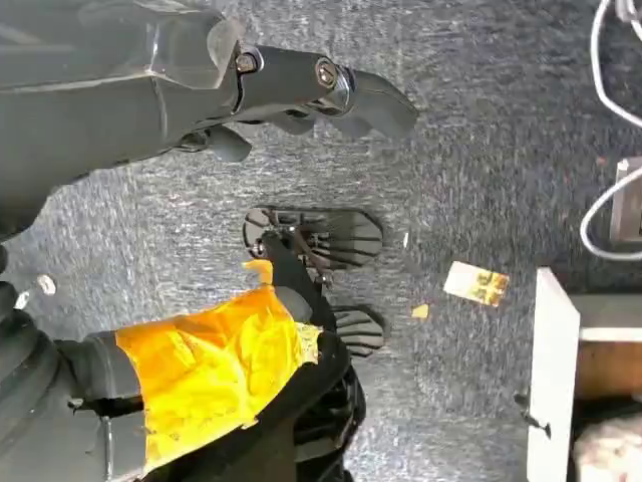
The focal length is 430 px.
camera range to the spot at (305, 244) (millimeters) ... 677
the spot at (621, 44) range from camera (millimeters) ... 531
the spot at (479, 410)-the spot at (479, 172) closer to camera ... spot at (479, 172)
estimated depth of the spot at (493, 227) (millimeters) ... 640
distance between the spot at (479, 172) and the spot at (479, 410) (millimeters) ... 417
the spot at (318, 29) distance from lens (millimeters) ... 621
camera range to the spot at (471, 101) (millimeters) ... 596
